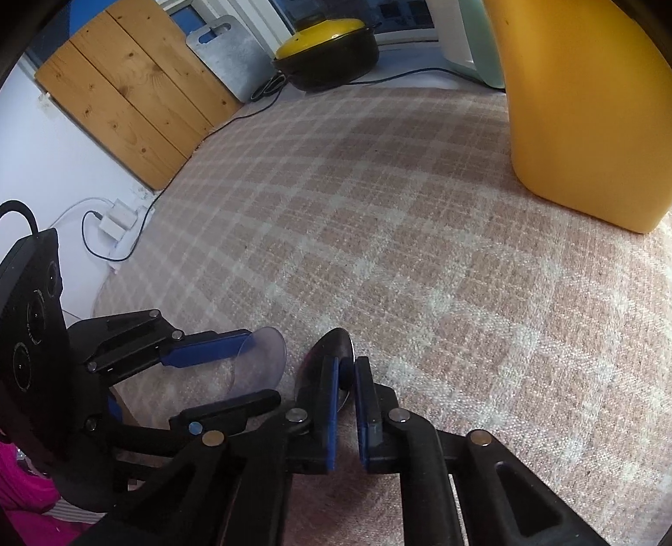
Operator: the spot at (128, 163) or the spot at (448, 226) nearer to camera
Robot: Going with the spot at (448, 226).
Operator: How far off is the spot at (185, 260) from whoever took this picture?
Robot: Depth: 249 mm.
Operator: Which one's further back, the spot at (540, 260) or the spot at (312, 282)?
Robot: The spot at (312, 282), I'd say.
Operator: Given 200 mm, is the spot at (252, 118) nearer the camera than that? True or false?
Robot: False
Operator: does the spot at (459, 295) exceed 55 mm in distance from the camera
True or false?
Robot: True
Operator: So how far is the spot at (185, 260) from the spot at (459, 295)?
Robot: About 254 mm.
